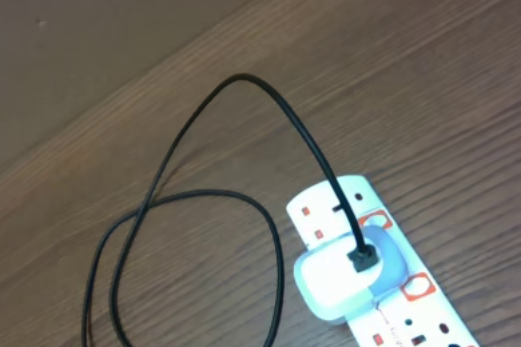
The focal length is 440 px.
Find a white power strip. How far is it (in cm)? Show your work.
Position in the image: (404, 320)
Endpoints: (351, 331), (432, 276)
Span in the image = √((432 − 351)² + (331 − 276)²) = 98 px
Real span ≈ 6.6 cm
Distance from the camera = focal length × real span / span in the image = 440 × 6.6 / 98 = 29.6 cm
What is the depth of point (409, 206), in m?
0.34
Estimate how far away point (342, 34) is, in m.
0.42
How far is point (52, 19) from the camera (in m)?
0.43
